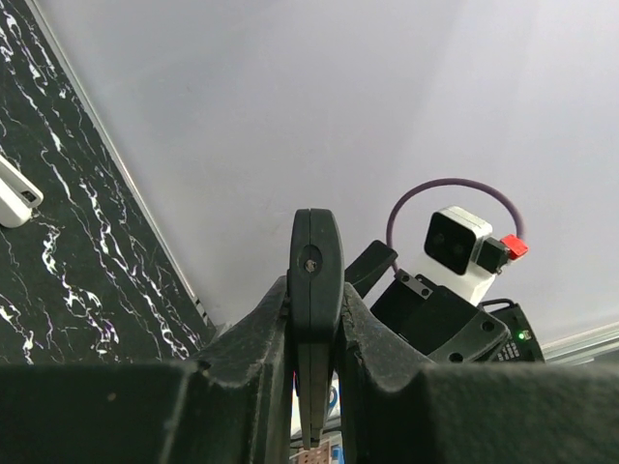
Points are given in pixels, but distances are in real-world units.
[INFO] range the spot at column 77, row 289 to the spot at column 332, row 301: 525mm
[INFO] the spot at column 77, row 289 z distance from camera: 532mm
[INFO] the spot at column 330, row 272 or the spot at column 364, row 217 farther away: the spot at column 364, row 217
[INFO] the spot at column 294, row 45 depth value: 702mm
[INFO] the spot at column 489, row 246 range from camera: 302mm
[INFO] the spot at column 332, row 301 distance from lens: 102mm
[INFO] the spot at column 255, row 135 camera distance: 756mm
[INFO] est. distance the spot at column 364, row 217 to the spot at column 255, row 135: 248mm
